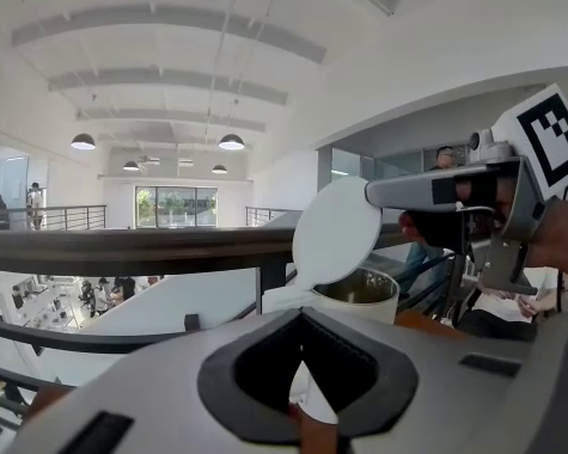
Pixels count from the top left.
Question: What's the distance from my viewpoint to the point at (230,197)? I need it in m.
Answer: about 6.00 m

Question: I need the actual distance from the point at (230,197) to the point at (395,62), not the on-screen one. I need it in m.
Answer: about 5.65 m

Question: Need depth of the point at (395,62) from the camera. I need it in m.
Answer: about 1.33 m

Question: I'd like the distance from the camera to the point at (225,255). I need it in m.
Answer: about 0.33 m

